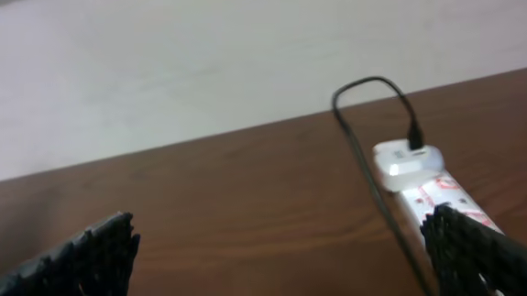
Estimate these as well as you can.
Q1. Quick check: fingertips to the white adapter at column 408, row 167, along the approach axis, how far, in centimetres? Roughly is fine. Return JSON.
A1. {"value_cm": 21}

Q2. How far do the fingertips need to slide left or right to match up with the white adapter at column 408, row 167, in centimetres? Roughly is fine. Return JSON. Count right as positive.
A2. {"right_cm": 15}

